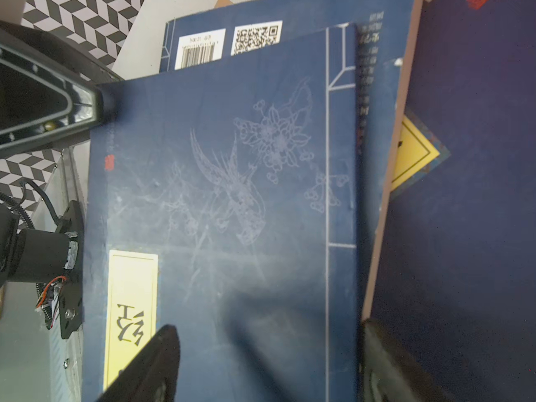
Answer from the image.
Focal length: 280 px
is the gripper right of the navy book @ 501,299
A) No
B) Yes
=> A) No
image from the wrist: is it up or down to get on the navy book @ 501,299
A) up
B) down
=> A) up
